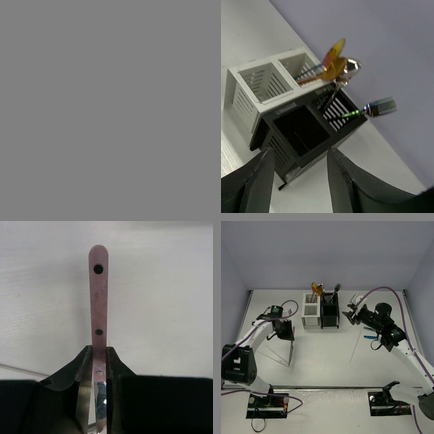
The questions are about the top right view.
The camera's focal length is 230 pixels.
Along the tool axis, the black caddy at (x=307, y=130) sits beyond the tool tip by 192 millimetres.
To be in line with the black caddy at (x=307, y=130), the fingertips should slide 14 millimetres to the right.
